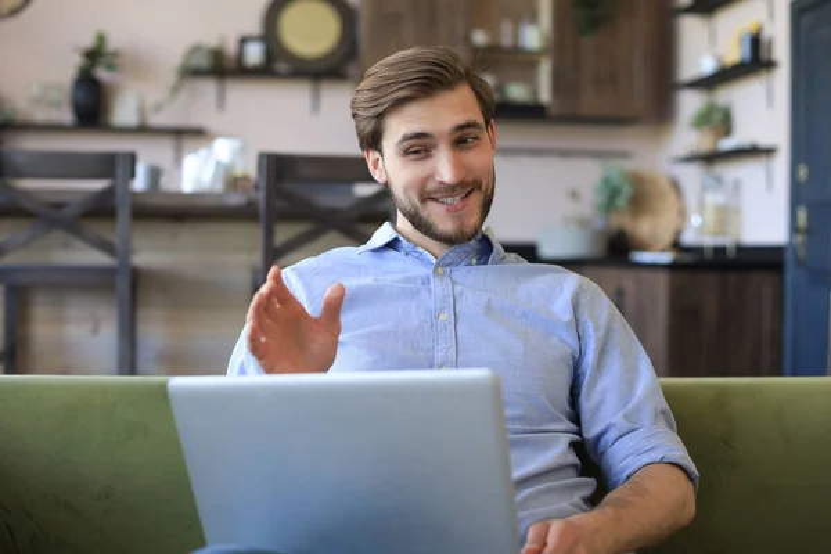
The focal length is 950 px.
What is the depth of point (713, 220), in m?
4.39
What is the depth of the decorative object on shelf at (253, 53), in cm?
489.1
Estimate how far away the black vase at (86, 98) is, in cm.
471.1
